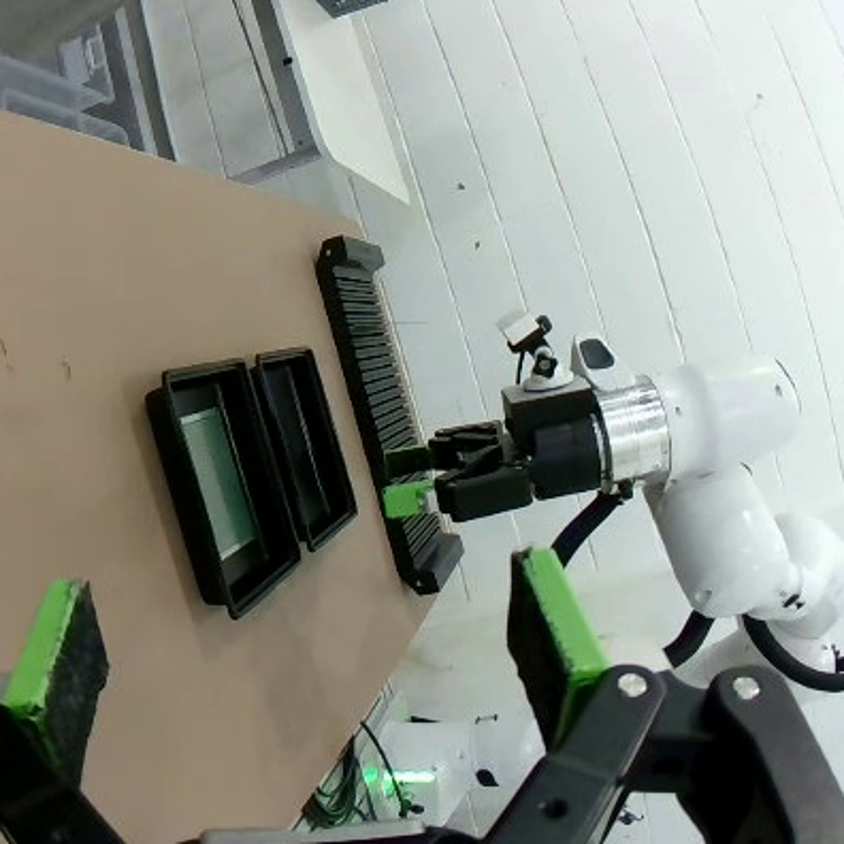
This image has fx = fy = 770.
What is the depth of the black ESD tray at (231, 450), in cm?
60.9
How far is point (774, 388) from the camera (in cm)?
54.2
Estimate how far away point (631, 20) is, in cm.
187.6
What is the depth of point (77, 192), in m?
0.552
